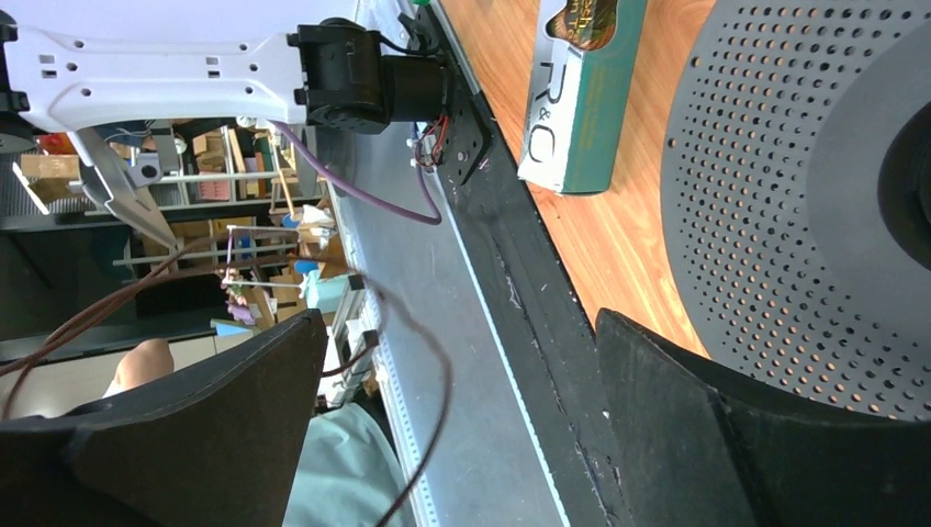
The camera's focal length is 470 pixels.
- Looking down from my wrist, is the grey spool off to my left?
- no
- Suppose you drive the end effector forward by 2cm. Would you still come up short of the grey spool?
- yes
